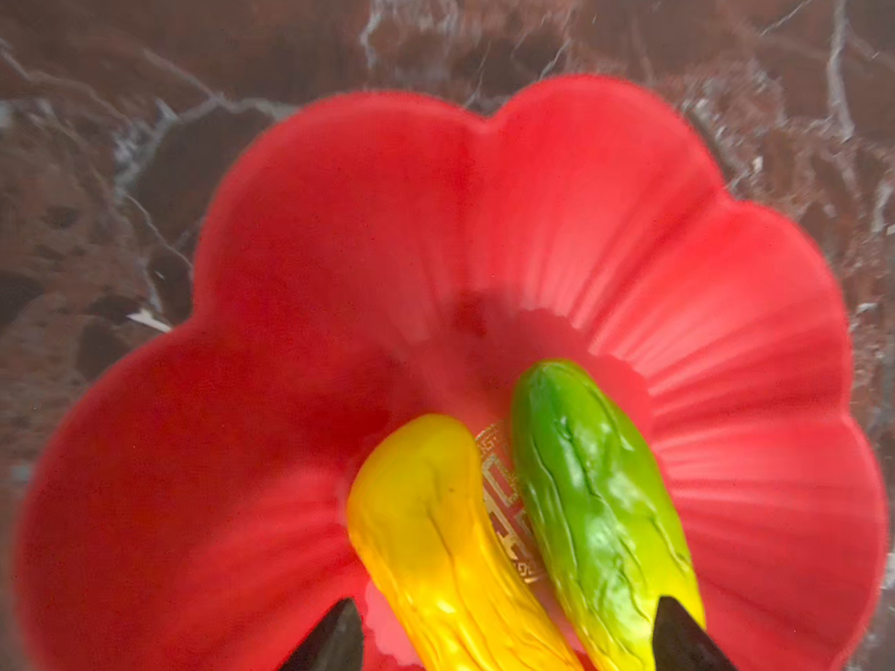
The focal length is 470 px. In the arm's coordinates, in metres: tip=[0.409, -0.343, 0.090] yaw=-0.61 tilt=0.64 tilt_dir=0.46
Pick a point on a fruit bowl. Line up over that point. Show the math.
Fruit bowl: pixel (428, 245)
Where the gripper would land: (458, 571)
Offset right in the image ≈ -0.006 m
Offset up in the image ≈ 0.090 m
Image right, in the arm's axes = (cos(yaw), sin(yaw)) = (cos(-0.61), sin(-0.61)) = (0.820, -0.573)
Image up, in the arm's axes = (-sin(yaw), cos(yaw)) = (0.573, 0.820)
Move = offset right * image right + offset up * image up = -0.006 * (0.820, -0.573) + 0.090 * (0.573, 0.820) = (0.047, 0.077) m
Target = tip + move = (0.409, -0.343) + (0.047, 0.077) = (0.456, -0.266) m
Length of the move = sqrt(0.047^2 + 0.077^2) = 0.090 m
Lined up before moving (within 0.02 m)? 0.090 >= 0.02, so no
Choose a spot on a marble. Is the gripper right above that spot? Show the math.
Marble: pixel (63, 83)
Where the gripper would land: (458, 571)
Offset right in the image ≈ -0.111 m
Offset up in the image ≈ 0.134 m
Image right, in the arm's axes = (cos(yaw), sin(yaw)) = (cos(-0.61), sin(-0.61)) = (0.820, -0.573)
Image up, in the arm's axes = (-sin(yaw), cos(yaw)) = (0.573, 0.820)
Move = offset right * image right + offset up * image up = -0.111 * (0.820, -0.573) + 0.134 * (0.573, 0.820) = (-0.014, 0.173) m
Target = tip + move = (0.409, -0.343) + (-0.014, 0.173) = (0.395, -0.170) m
Length of the move = sqrt((-0.014)^2 + 0.173^2) = 0.174 m
Lined up (within 0.02 m)? 0.174 >= 0.02, so no
